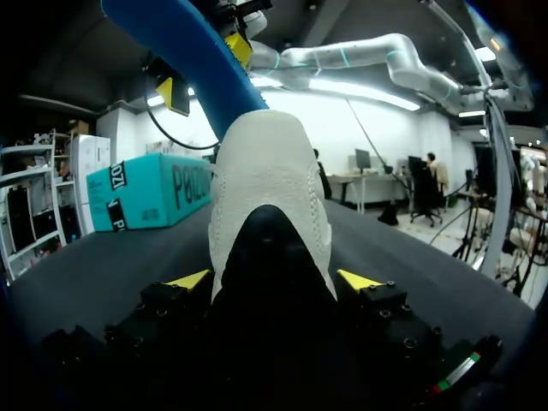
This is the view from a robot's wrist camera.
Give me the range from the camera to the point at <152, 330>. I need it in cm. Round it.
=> around 5 cm
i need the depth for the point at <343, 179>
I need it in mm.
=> around 2825 mm
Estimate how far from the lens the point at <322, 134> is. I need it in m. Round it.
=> around 3.22 m
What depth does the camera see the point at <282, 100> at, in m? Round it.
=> around 3.04 m
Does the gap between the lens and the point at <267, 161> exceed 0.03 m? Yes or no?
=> yes
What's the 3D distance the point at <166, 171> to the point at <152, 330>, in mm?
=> around 359 mm
